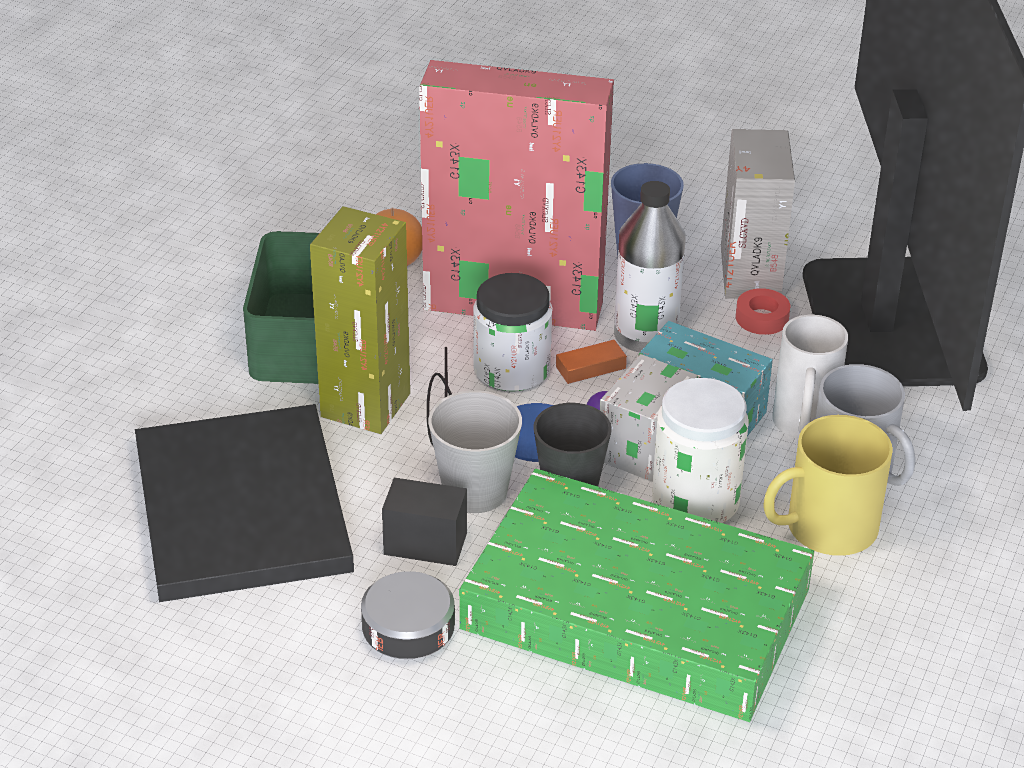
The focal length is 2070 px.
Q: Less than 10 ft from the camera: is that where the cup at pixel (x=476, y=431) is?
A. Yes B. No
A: A
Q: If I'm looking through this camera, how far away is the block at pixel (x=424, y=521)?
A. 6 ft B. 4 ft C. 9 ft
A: A
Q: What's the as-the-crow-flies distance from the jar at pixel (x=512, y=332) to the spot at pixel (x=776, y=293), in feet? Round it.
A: 1 ft
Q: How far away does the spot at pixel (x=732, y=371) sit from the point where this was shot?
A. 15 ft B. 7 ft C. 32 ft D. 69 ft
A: B
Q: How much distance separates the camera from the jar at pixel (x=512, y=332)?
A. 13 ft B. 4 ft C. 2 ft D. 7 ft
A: D
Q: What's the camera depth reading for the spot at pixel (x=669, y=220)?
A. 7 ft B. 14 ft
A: A
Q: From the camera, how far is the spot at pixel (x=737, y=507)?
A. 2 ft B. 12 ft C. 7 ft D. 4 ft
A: C
